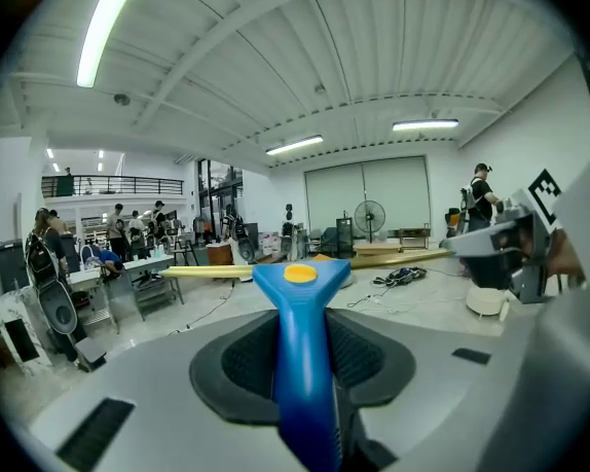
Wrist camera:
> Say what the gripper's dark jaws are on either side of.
the blue handle
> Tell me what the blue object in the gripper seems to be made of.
It seems to be made of plastic.
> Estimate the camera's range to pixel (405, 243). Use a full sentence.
The depth of pixel (405, 243) is 3.55m.
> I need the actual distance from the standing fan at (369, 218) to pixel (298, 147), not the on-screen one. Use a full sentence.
The real-world distance between the standing fan at (369, 218) and pixel (298, 147) is approximately 2.54m.
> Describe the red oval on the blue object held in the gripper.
The oval on the blue object is yellow-orange, not red.
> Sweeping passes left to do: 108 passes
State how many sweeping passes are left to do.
108 passes
